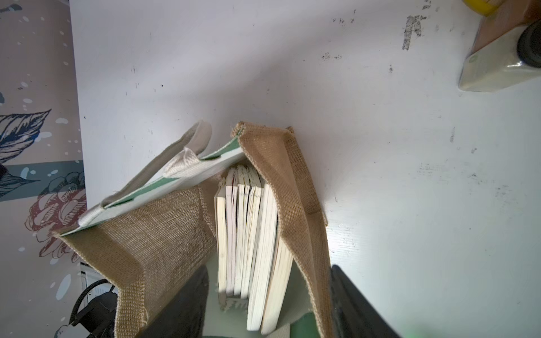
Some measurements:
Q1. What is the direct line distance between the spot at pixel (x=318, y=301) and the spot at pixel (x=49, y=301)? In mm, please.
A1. 853 mm

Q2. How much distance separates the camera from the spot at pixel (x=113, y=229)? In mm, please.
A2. 233 mm

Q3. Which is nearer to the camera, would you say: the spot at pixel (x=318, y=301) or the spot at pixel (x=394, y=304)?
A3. the spot at pixel (x=318, y=301)

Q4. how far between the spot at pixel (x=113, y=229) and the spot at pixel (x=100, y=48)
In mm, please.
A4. 526 mm

